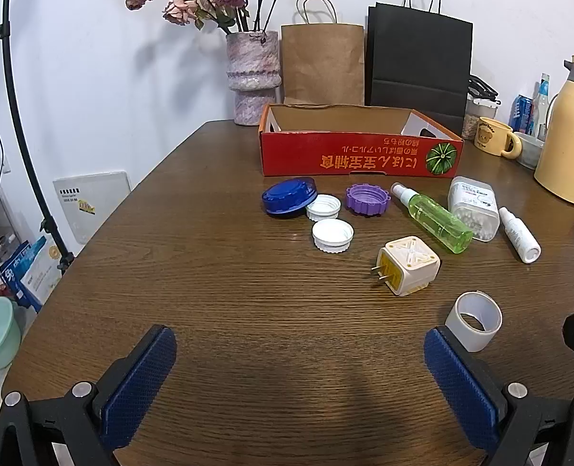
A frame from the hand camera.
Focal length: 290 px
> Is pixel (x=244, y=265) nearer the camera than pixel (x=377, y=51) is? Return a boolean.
True
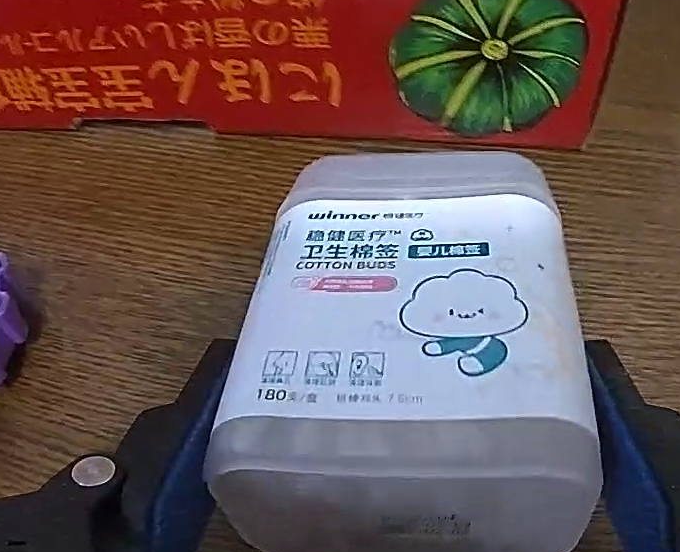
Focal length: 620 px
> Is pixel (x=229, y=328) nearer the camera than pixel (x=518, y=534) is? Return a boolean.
False
